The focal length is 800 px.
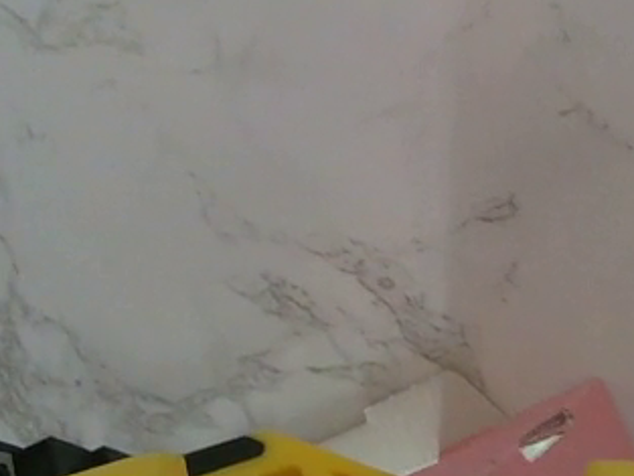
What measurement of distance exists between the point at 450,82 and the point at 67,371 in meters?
0.189

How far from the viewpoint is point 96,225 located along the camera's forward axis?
31.8 cm

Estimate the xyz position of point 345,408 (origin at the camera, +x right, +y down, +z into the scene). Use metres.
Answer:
(0.010, 0.056, 0.269)

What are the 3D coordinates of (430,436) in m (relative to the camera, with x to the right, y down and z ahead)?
(0.036, 0.063, 0.256)

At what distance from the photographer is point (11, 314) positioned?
33.9 cm

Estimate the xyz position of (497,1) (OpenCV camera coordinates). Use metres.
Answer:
(0.057, -0.074, 0.243)

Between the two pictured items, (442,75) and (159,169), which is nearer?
(442,75)

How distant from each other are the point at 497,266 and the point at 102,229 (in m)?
0.157

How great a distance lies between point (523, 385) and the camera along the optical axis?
0.792 ft

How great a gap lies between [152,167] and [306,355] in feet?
0.307

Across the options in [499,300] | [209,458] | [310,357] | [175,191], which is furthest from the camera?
[175,191]

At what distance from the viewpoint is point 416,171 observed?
0.256m

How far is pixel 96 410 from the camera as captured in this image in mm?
319

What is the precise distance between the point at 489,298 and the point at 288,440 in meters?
0.082

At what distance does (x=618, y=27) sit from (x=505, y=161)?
0.170ft

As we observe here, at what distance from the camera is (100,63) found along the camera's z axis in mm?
317

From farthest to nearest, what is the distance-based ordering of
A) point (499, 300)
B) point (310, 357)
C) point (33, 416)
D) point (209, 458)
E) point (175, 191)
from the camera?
1. point (33, 416)
2. point (175, 191)
3. point (310, 357)
4. point (499, 300)
5. point (209, 458)

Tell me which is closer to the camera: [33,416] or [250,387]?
[250,387]

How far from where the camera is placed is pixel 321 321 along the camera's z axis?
0.897 ft

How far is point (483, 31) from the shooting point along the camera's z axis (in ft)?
0.805

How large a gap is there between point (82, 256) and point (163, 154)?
55 millimetres

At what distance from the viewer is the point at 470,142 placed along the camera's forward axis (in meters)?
0.248

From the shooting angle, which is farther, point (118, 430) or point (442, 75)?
point (118, 430)
